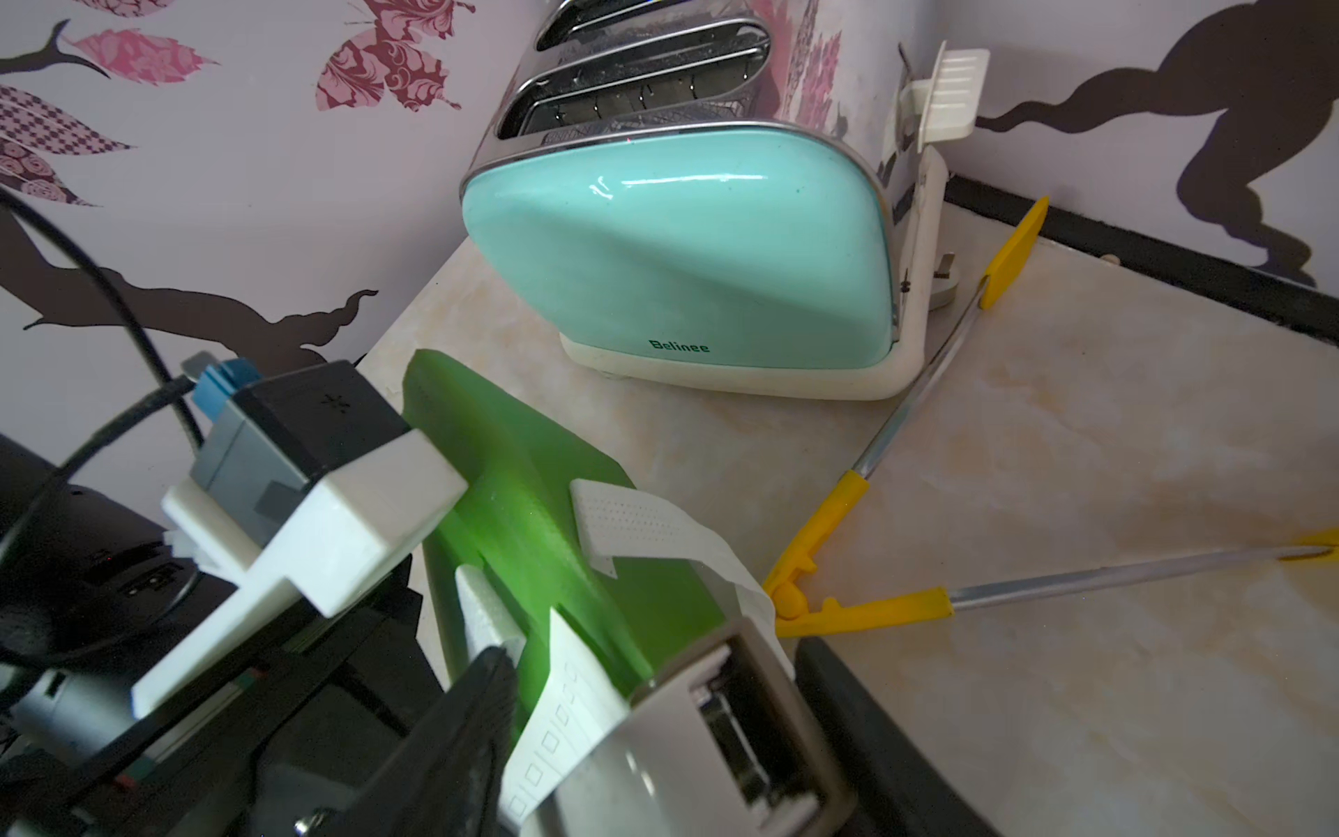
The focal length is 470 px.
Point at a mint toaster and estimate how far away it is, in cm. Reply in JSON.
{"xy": [704, 141], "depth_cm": 18.9}
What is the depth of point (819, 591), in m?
0.287
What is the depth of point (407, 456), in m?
0.116
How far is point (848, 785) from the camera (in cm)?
6.9
